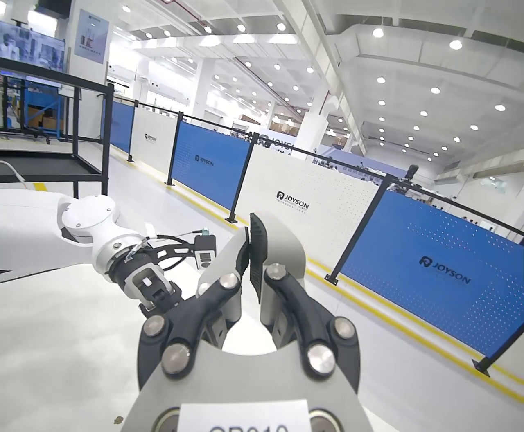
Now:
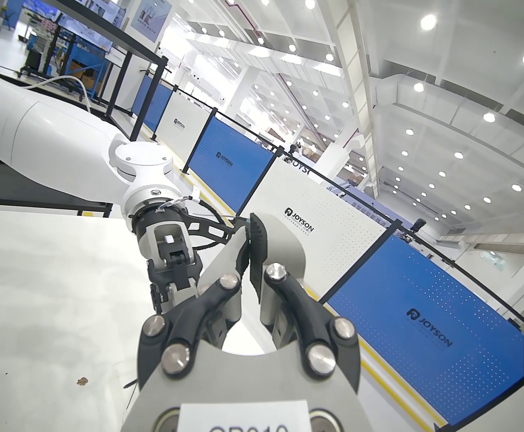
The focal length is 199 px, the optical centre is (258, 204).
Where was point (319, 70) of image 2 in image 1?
[274, 43]
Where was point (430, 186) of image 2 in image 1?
[415, 128]
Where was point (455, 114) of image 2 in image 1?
[421, 50]
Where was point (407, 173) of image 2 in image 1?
[389, 121]
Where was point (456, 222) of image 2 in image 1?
[449, 157]
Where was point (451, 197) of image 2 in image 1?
[439, 134]
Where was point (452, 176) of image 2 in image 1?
[434, 113]
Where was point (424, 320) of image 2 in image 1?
[438, 264]
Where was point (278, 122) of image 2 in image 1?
[248, 107]
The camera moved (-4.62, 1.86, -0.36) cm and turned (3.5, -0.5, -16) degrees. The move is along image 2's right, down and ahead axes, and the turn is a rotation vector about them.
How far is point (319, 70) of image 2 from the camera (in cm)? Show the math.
In image 1: (274, 43)
Lens distortion: small
With the camera's turn undone = (274, 43) rotated by (-3.5, 0.5, 16) degrees = (315, 72)
Disparity in x = 315 - 319 = -4 px, too small to triangulate
Estimated depth ≈ 283.5 cm
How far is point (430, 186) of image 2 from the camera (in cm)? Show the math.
In image 1: (415, 128)
Lens distortion: too large to triangulate
Estimated depth ≈ 407.8 cm
